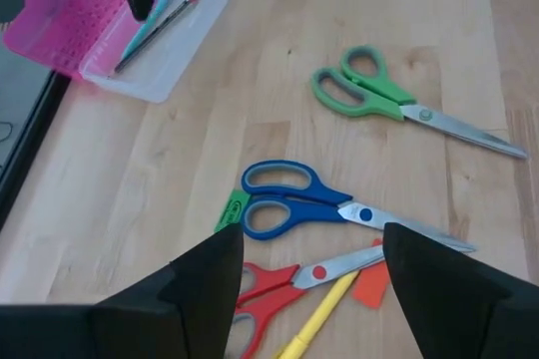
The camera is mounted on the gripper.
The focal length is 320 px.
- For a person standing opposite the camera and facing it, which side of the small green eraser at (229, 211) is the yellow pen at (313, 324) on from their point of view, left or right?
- Left.
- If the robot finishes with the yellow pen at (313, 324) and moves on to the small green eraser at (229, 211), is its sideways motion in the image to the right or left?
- Left.
